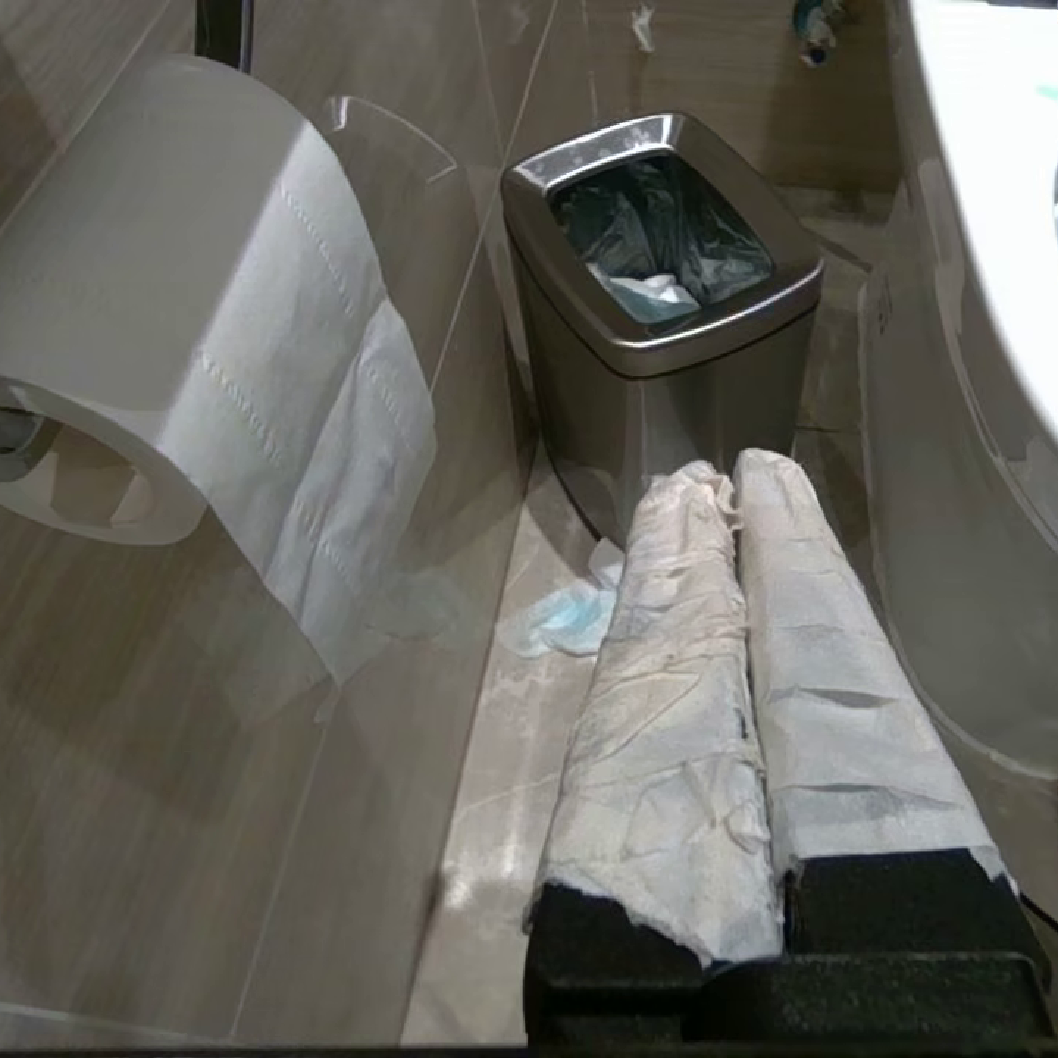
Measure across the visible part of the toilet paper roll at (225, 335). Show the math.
Physical size ≈ 11.1 cm
Opposite edges: (119, 542), (325, 142)
Size in pixels = sqrt((325 - 119)^2 + (542 - 142)^2) = 450 px
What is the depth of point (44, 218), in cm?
20.7
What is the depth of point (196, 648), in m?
0.383
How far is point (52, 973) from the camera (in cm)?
31.4
